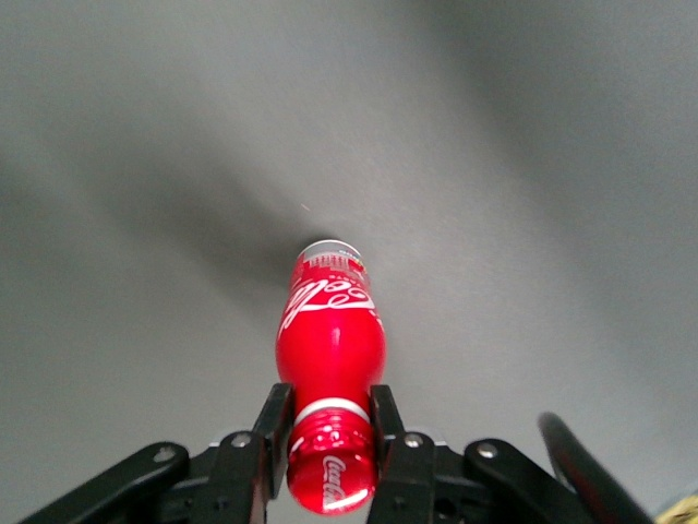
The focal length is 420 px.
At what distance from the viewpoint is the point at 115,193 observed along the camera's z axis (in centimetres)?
28.1

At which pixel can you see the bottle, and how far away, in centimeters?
(328, 338), 17.2 centimeters

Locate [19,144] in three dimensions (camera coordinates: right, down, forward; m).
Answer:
(-0.216, -0.076, 0.269)

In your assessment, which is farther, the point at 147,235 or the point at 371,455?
the point at 147,235

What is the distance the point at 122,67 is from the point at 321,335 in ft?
0.740

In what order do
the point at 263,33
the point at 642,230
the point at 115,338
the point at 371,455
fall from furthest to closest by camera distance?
the point at 642,230 → the point at 115,338 → the point at 263,33 → the point at 371,455

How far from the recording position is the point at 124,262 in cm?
29.1

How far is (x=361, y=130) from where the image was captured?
0.289 m

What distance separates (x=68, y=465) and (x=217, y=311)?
16.9cm

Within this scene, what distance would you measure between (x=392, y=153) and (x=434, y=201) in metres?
0.047

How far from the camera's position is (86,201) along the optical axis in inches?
11.03

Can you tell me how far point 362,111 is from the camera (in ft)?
0.941

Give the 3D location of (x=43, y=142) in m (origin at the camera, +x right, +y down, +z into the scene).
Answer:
(-0.202, -0.078, 0.270)

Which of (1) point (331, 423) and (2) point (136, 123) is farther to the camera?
(2) point (136, 123)

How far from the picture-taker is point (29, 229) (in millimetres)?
280

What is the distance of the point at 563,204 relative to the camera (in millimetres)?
319

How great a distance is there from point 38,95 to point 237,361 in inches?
8.63

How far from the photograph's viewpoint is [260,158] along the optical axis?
28.6cm
